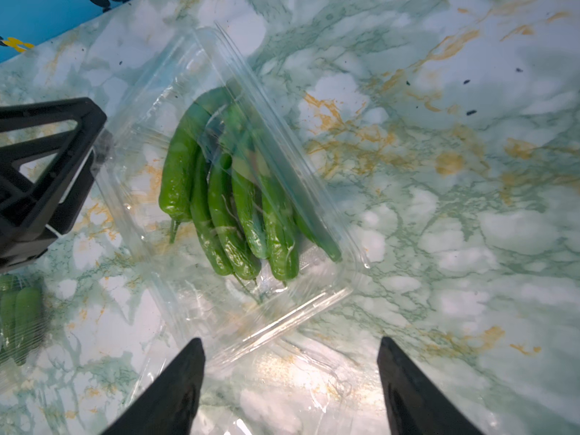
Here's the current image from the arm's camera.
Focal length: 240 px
Work out how far the spot at pixel (396, 118) is from the camera's viewpoint.
[1] 161 mm [2] 239 mm [3] 354 mm
[1] 161 mm
Of the spot at pixel (150, 284) and the spot at pixel (79, 114), which lies nearer to the camera?
[1] the spot at pixel (79, 114) [2] the spot at pixel (150, 284)
[1] the spot at pixel (79, 114)
Please compute the straight-line distance between the spot at pixel (225, 107) and the spot at pixel (79, 114).
[1] 92 mm [2] 49 mm
[1] 92 mm
Please report the distance between the lens and the spot at pixel (518, 297).
[1] 72 mm [2] 145 mm [3] 51 mm [4] 103 mm
[2] 145 mm
